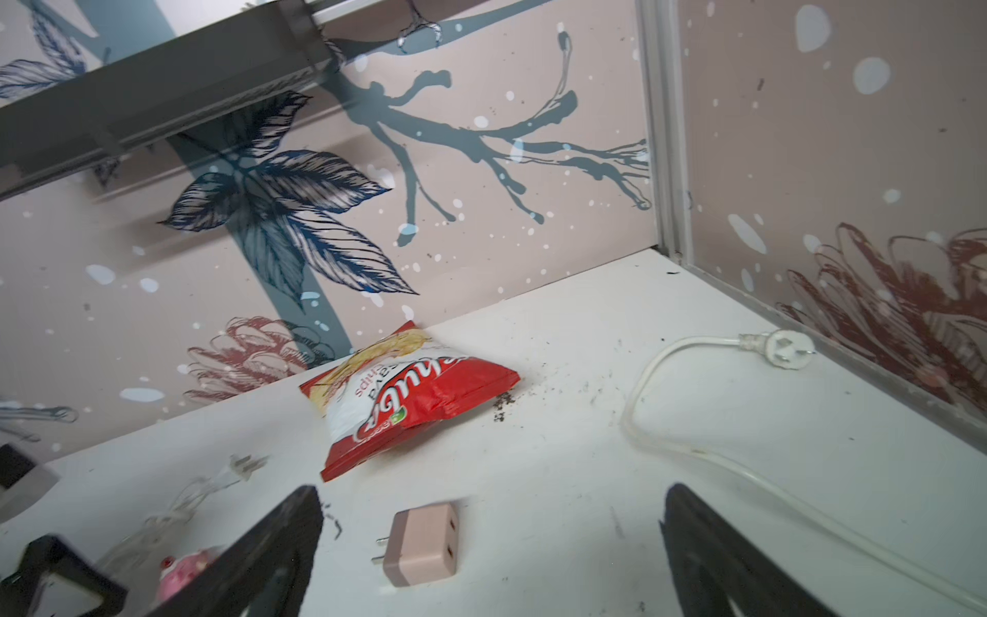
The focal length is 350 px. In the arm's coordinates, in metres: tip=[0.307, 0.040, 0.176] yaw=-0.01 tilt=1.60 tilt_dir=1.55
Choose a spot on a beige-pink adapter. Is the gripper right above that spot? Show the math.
Beige-pink adapter: pixel (424, 543)
Where the gripper would land: below the picture
Gap right in the picture ≈ -0.091 m
Gap up in the picture ≈ 0.089 m
Picture right, in the arm's axes = (cos(yaw), sin(yaw)) = (cos(-0.01), sin(-0.01)) = (1.000, -0.010)
Picture up, in the arm's axes = (-sin(yaw), cos(yaw)) = (0.010, 1.000)
Move = gap right × picture right + gap up × picture up = -0.091 × (1.000, -0.010) + 0.089 × (0.010, 1.000) = (-0.090, 0.090) m
New position = tip + move = (0.307, 0.040) + (-0.090, 0.090) = (0.217, 0.130) m
Distance to move = √((-0.090)² + 0.090²) = 0.127 m
Lined up (within 0.02 m)? 0.127 ≥ 0.02, so no
